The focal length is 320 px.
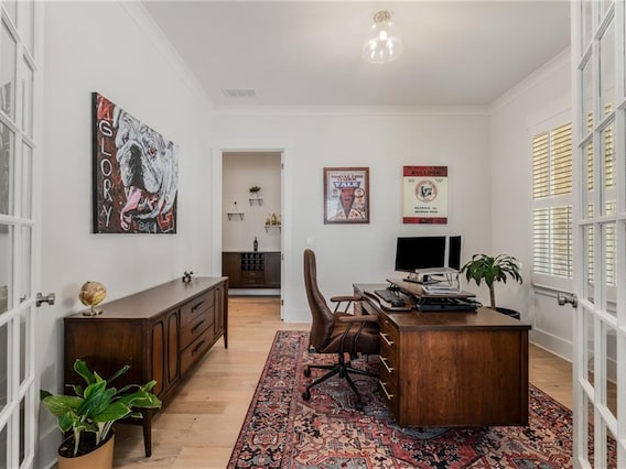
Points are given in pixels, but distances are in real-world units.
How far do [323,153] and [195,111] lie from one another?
5.42 ft

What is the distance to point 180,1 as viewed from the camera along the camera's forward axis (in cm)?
227

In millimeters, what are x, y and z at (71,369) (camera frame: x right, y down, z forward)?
(-1264, 705, 1627)

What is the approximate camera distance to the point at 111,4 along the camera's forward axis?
2083mm

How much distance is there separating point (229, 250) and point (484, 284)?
14.9 feet

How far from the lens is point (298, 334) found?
3.72 m

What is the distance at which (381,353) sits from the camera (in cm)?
214

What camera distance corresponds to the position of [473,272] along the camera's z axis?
3.47 meters

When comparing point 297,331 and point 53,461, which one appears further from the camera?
point 297,331

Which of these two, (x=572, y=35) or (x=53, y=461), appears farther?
(x=53, y=461)

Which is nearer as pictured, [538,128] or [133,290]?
[133,290]

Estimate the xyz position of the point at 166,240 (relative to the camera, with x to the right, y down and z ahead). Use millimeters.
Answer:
(-1352, 56, 2897)

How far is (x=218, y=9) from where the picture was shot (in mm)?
2337

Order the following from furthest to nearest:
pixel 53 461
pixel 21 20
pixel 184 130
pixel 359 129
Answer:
pixel 359 129 > pixel 184 130 > pixel 53 461 > pixel 21 20

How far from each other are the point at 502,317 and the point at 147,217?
2.61m

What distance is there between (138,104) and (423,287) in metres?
2.51

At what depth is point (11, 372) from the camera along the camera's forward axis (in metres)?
1.09

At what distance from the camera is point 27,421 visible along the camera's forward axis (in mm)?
1216

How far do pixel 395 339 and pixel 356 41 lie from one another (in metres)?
2.45

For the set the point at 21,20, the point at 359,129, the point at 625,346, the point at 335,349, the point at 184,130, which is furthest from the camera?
the point at 359,129

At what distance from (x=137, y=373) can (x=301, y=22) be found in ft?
8.75

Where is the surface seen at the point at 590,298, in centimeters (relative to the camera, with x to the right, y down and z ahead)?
(101, 24, 117)

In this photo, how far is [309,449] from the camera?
1755 millimetres
